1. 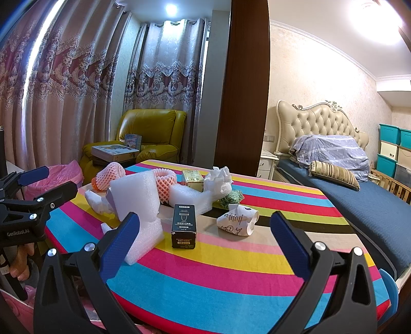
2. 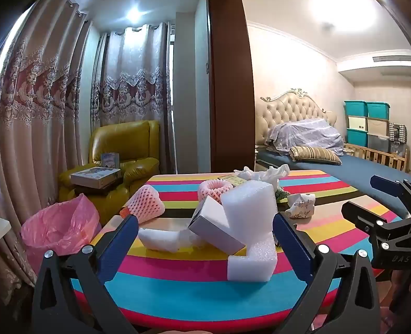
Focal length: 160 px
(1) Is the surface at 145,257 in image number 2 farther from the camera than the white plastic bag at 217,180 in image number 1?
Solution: nope
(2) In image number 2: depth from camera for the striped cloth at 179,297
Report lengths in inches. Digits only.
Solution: 6
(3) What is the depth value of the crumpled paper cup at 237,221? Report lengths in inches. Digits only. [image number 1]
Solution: 11
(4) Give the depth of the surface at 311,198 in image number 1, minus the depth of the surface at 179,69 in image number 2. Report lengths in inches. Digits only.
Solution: -41
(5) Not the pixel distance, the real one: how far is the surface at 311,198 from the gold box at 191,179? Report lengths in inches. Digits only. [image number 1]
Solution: 17
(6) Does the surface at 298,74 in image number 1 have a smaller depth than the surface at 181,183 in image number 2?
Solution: nope
